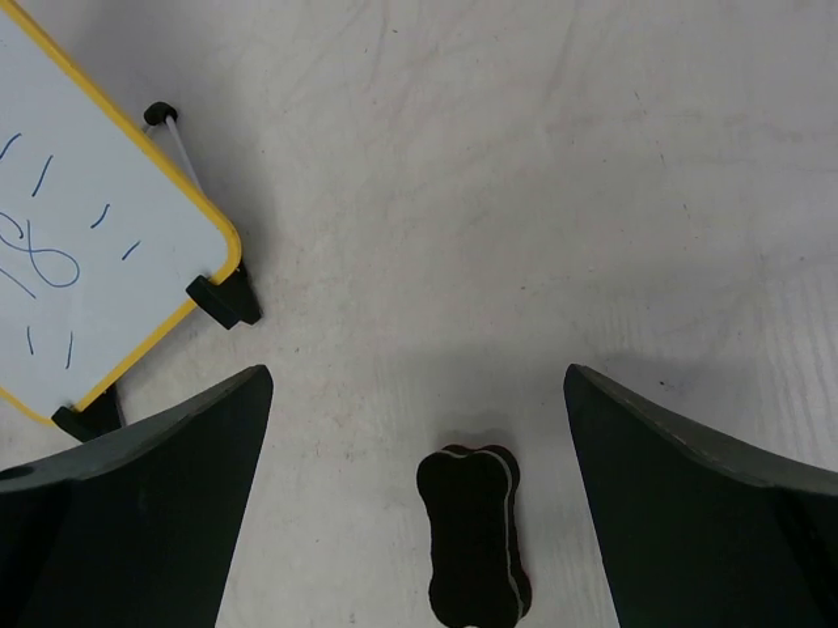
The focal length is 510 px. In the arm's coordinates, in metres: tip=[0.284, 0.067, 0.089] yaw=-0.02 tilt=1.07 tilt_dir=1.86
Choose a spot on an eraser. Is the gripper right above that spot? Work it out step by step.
Eraser: pixel (474, 530)
Where the gripper would land: (508, 379)
Gap right in the image ≈ -0.009 m
Gap up in the image ≈ -0.060 m
Image right, in the arm's axes = (cos(yaw), sin(yaw)) = (cos(-0.02), sin(-0.02)) = (1.000, -0.020)
Image up, in the arm's axes = (-sin(yaw), cos(yaw)) = (0.020, 1.000)
Move = gap right × image right + gap up × image up = -0.009 × (1.000, -0.020) + (-0.060) × (0.020, 1.000) = (-0.010, -0.060) m
Target = tip + move = (0.284, 0.067) + (-0.010, -0.060) = (0.274, 0.007) m
Distance to move = √((-0.010)² + (-0.060)²) = 0.061 m
Lined up (within 0.02 m)? 0.061 ≥ 0.02, so no
